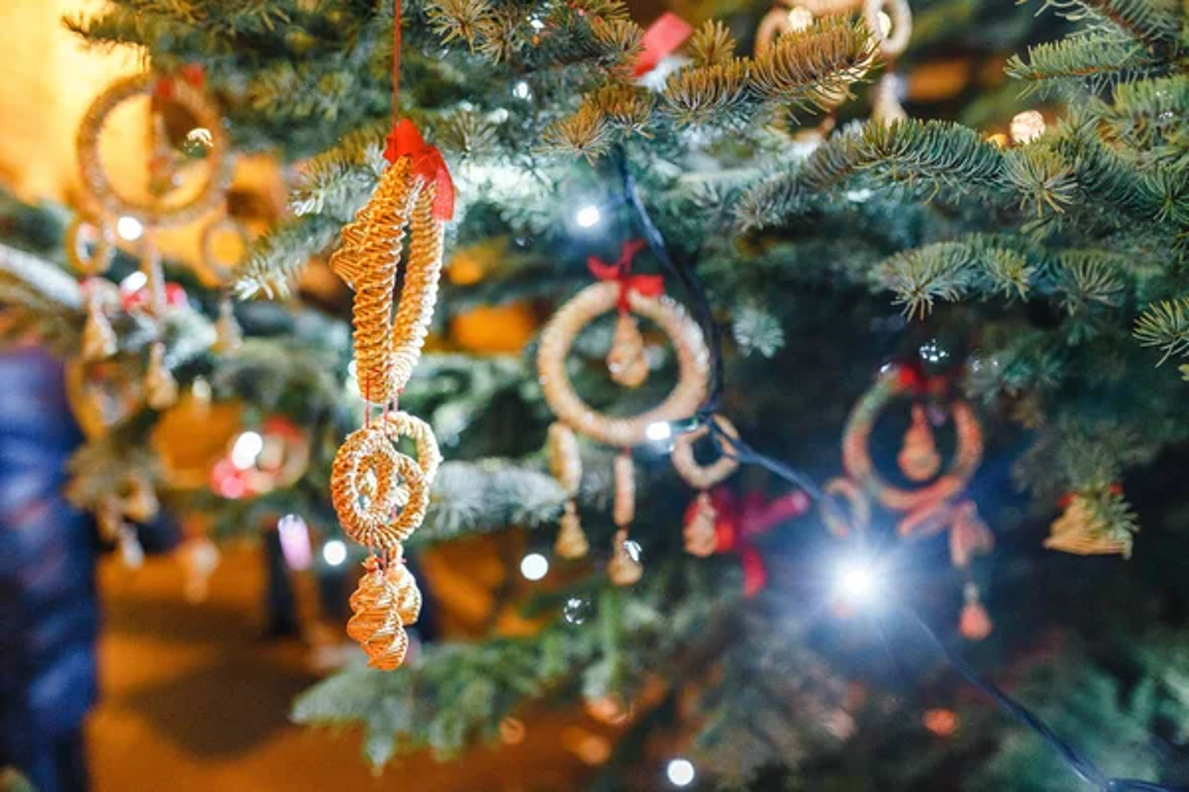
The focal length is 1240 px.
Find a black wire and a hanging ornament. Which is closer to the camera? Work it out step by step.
Black wire: pixel (684, 278), depth ≈ 69.4 cm
Hanging ornament: pixel (621, 428), depth ≈ 76.6 cm
Compare the depths: 69.4 < 76.6
Answer: black wire
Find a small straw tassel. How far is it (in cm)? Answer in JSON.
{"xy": [569, 484], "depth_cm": 79.0}
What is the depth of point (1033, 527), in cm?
94.5
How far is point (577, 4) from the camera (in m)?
0.529
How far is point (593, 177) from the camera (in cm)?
72.7
